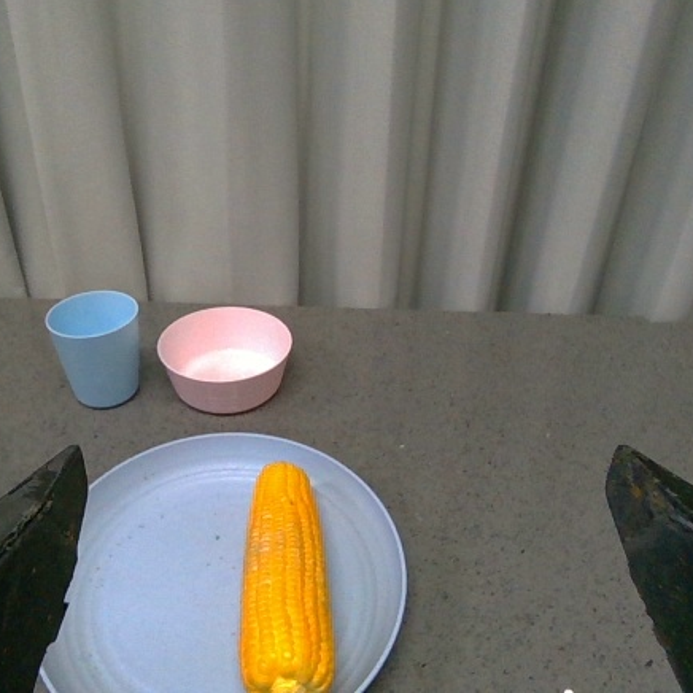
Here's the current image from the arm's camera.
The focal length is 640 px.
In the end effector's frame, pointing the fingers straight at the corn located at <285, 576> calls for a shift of 0.7 cm to the left and 22.9 cm down.
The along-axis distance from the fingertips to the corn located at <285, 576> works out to 15.6 cm.
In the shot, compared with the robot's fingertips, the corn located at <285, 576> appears lower.
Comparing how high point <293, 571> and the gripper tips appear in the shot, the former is lower.
